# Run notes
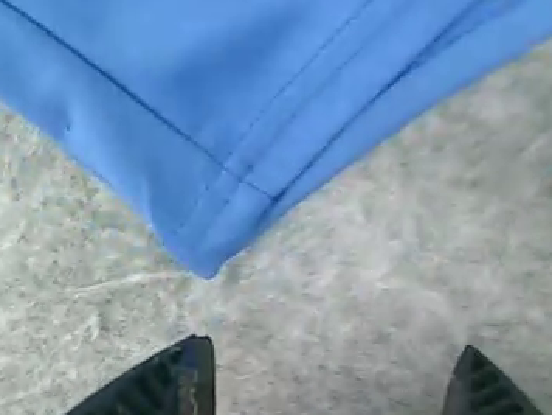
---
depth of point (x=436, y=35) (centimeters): 18.5
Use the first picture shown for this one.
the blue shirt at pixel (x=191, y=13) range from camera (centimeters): 18.3
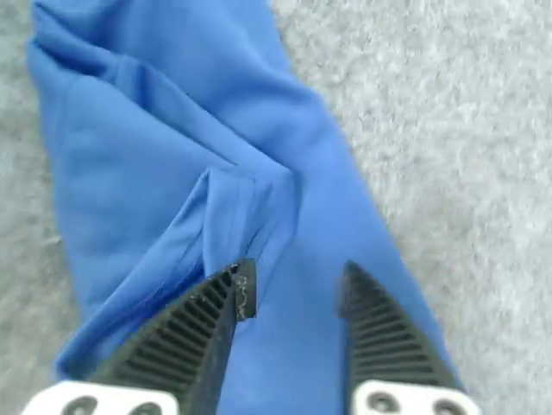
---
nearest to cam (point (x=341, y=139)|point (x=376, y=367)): point (x=376, y=367)
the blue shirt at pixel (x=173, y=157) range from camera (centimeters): 14.4
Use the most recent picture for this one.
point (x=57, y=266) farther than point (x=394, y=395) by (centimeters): 8.9
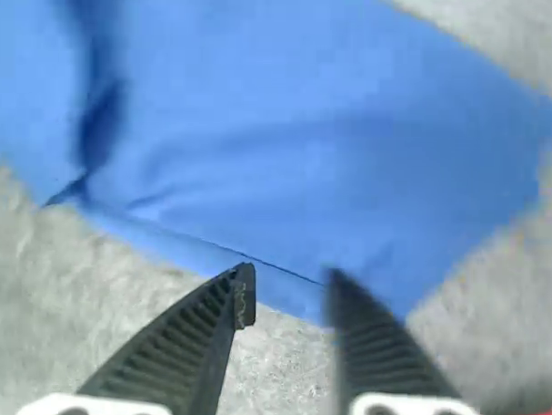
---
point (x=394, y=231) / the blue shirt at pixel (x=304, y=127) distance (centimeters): 7.2
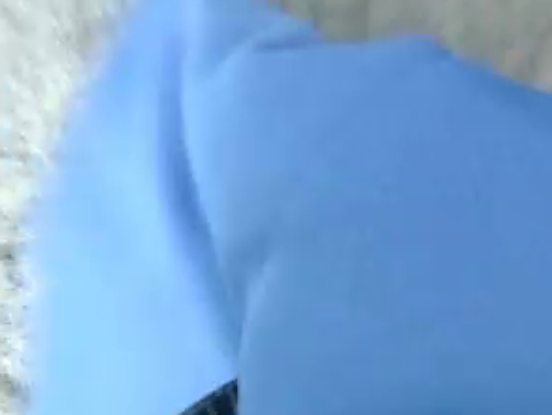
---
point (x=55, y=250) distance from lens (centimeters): 20.4
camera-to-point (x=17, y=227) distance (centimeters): 21.5
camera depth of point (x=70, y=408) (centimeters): 20.4
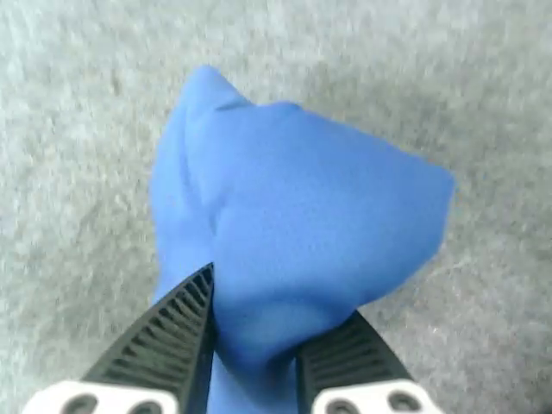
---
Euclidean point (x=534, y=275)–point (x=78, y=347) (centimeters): 32.9
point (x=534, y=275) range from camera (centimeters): 26.4
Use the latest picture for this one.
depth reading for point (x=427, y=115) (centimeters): 27.8
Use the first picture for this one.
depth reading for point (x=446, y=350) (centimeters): 22.4
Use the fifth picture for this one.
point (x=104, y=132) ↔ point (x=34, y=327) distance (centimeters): 15.7
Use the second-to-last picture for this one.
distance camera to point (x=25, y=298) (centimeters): 21.8
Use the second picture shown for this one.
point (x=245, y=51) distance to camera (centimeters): 15.1
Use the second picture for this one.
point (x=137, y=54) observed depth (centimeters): 15.1
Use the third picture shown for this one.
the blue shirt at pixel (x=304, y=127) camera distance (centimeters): 19.6
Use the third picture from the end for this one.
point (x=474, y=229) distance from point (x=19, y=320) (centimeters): 25.3
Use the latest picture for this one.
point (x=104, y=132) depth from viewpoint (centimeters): 30.0
